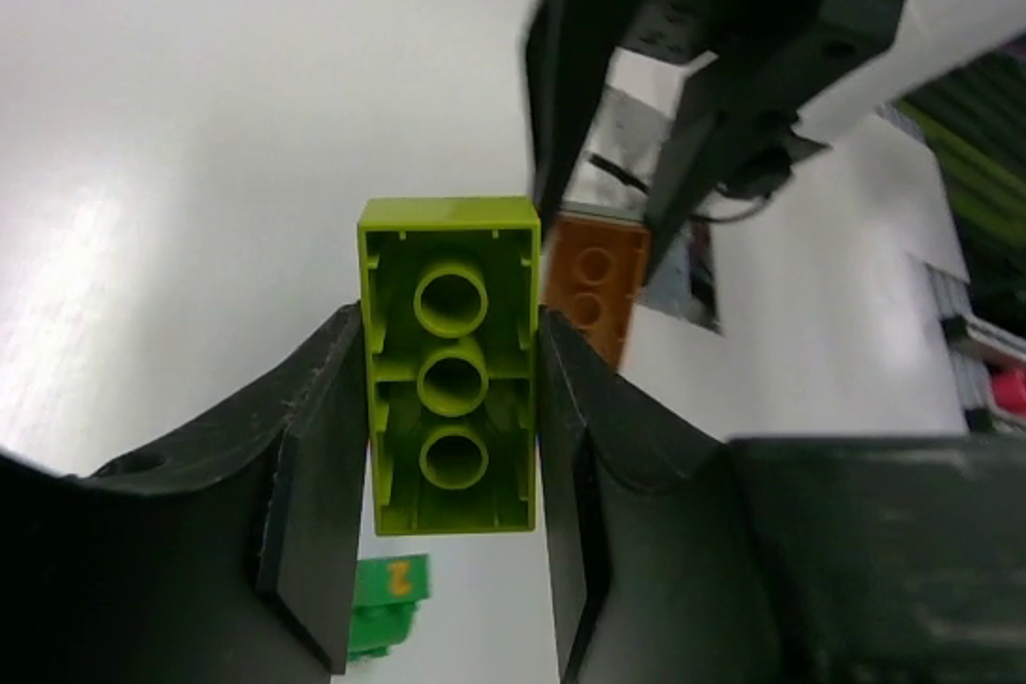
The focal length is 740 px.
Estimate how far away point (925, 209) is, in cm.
93.4
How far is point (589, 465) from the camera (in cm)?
7.6
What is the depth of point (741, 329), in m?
0.625
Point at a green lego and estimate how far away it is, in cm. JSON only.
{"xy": [450, 265], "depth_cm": 13.4}
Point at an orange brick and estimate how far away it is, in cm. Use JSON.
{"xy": [600, 256], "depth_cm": 24.6}
